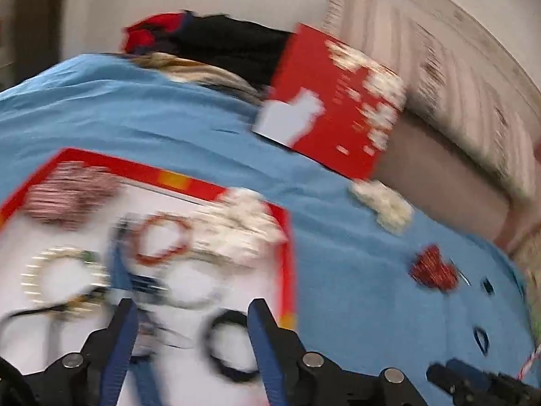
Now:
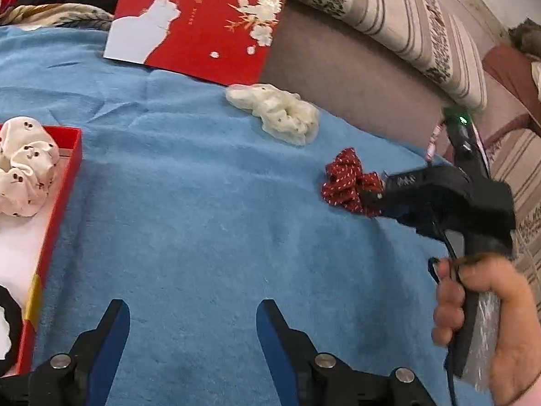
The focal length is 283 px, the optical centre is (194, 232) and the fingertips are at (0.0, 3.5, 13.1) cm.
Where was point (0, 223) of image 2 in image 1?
[231, 269]
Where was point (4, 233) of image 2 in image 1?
[234, 277]
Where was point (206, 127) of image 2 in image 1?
[346, 217]
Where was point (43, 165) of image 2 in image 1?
[274, 234]
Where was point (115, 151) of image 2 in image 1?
[295, 228]
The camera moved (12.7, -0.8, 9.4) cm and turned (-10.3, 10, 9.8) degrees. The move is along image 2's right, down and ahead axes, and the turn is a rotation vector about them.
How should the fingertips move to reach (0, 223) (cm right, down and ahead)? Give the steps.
Same point in image 1: (231, 269)
Lens distortion: too large to triangulate
Estimated depth ≈ 16.3 cm
Right of the camera ≈ -13.5 cm
Down from the camera ≈ -0.7 cm
From the fingertips = (right, down, depth) − fingertips = (-13.5, -0.7, 16.3) − (0.0, 3.5, 13.1) = (-13.5, -4.2, 3.2) cm
Is that point where the fingertips would close? no
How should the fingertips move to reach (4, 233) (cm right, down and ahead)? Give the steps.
Same point in image 1: (234, 277)
Lens distortion: too large to triangulate
Estimated depth ≈ 16.1 cm
Right of the camera ≈ -13.0 cm
Down from the camera ≈ 0.1 cm
From the fingertips = (right, down, depth) − fingertips = (-13.0, 0.1, 16.1) − (0.0, 3.5, 13.1) = (-13.0, -3.4, 3.0) cm
Is that point where the fingertips would close? no
